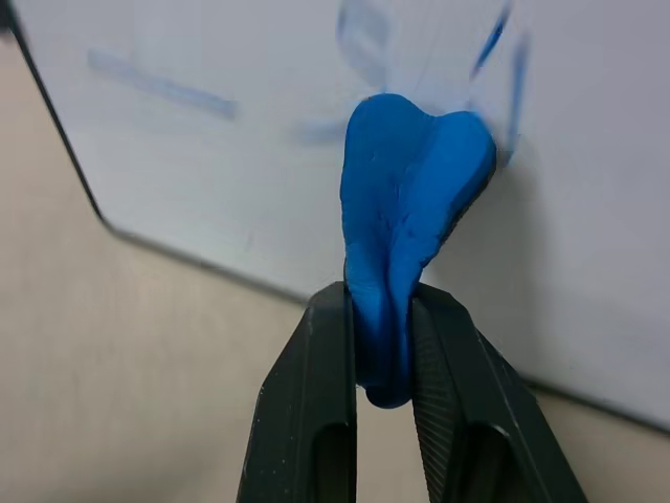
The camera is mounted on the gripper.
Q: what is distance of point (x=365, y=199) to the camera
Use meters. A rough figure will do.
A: 0.09
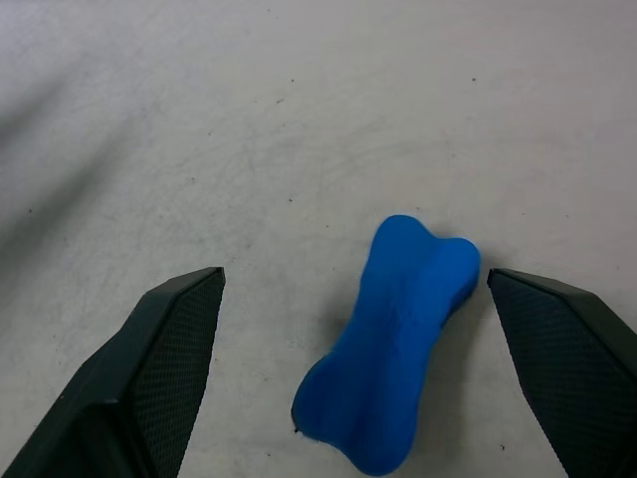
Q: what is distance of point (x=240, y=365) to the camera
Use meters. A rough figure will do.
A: 0.13
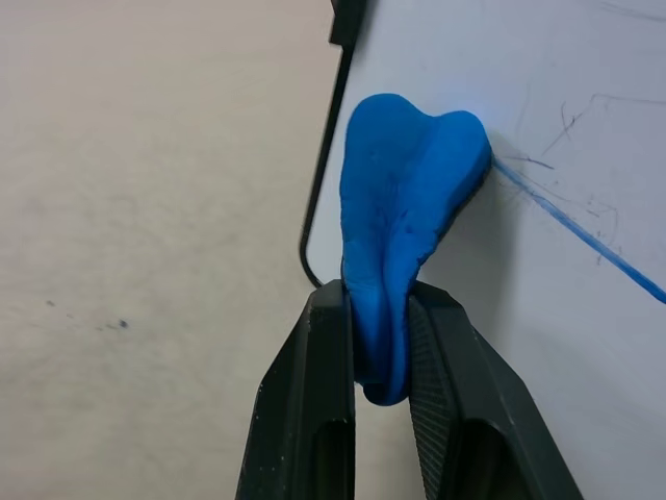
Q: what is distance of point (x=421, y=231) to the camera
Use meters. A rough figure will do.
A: 0.09
